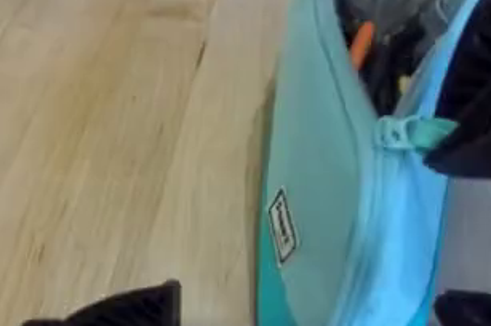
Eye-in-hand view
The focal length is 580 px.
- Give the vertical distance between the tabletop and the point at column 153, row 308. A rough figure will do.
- Its height is 15 cm.
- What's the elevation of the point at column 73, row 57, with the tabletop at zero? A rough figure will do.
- Its height is 0 cm.
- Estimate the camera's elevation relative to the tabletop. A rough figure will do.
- It's 26 cm up.
